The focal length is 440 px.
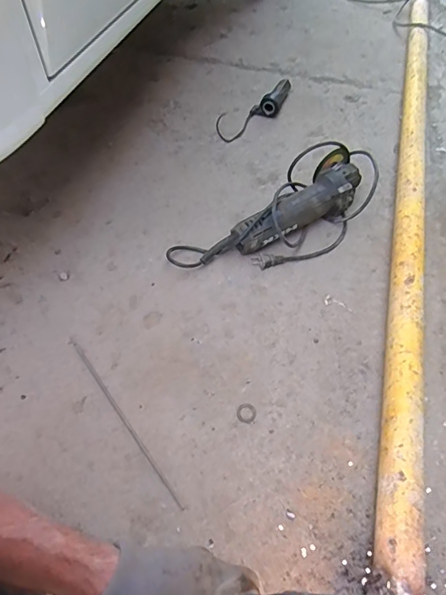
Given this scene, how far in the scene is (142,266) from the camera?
75.2cm

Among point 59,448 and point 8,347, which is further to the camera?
point 8,347

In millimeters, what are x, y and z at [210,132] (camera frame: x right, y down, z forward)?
(-29, -377, 1006)

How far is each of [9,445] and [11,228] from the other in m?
0.42

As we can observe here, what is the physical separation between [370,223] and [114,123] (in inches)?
24.90

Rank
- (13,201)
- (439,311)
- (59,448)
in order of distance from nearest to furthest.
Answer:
(59,448)
(439,311)
(13,201)

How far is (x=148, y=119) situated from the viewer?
1.04 meters

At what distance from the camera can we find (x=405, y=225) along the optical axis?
738mm

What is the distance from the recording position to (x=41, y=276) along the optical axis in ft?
2.44

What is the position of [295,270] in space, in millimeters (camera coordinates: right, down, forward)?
(122, -46, 742)

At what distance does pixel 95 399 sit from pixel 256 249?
357mm

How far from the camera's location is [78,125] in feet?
3.41

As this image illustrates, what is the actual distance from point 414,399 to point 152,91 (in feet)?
3.27

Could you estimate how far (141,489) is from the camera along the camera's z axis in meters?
0.53

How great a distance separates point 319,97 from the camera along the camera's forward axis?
111.9 cm

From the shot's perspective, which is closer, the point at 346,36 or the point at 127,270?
the point at 127,270

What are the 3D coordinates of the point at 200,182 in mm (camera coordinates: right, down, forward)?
(-45, -235, 896)

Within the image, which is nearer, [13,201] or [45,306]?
[45,306]

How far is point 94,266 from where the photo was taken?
0.75 m

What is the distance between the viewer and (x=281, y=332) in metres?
0.66

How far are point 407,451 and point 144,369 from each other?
13.81 inches

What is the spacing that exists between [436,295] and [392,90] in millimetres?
692

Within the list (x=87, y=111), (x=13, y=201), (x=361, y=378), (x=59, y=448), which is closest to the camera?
(x=59, y=448)
